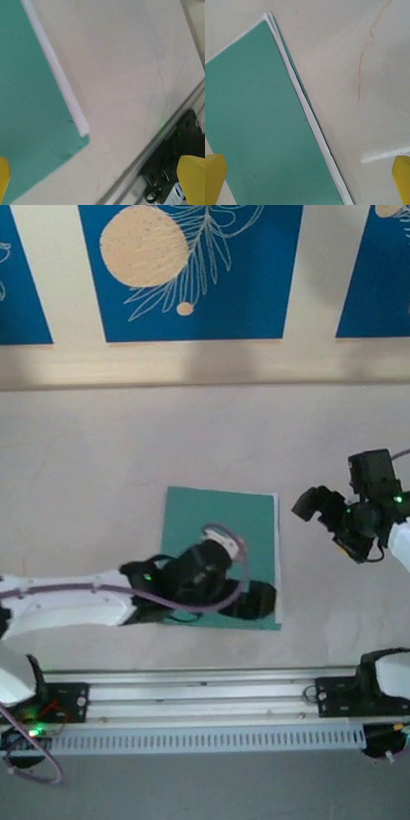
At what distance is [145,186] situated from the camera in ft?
0.86

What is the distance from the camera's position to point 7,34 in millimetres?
160

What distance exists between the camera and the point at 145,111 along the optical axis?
281mm

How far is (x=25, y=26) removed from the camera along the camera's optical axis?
172 millimetres

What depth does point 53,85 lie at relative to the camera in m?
0.18

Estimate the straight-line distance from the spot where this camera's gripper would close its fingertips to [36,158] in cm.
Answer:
9.6

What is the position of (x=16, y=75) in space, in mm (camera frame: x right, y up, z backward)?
(-86, 27, -160)

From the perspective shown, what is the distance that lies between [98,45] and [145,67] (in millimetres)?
102

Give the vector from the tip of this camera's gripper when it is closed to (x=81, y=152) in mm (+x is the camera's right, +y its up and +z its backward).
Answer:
(-20, -25, -105)

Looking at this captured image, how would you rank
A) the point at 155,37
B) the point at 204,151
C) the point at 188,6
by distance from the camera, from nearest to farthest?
1. the point at 204,151
2. the point at 155,37
3. the point at 188,6

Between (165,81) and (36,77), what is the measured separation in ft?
0.81

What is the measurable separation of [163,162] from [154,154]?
26 millimetres

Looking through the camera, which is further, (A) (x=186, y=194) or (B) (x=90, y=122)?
(B) (x=90, y=122)

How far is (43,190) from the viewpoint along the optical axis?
16.6cm

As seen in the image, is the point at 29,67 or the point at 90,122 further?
the point at 90,122

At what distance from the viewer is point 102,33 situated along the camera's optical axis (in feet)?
0.79

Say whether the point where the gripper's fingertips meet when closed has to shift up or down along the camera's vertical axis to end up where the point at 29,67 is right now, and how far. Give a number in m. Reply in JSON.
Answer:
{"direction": "up", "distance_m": 0.071}

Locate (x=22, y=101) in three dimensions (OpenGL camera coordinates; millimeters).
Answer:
(-80, 1, -161)

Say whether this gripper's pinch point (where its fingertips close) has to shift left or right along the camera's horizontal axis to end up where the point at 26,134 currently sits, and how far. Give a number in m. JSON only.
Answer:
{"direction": "left", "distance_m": 0.070}

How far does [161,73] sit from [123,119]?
138mm

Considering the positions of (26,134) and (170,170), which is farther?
(170,170)

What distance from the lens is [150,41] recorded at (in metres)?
0.31

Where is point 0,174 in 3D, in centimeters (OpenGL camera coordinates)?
(-5.3, -3.7, -8.3)

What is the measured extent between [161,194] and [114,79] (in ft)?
0.65

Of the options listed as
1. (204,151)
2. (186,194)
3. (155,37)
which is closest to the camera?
(186,194)

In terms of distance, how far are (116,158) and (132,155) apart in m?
0.03

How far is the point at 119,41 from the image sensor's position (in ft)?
0.86
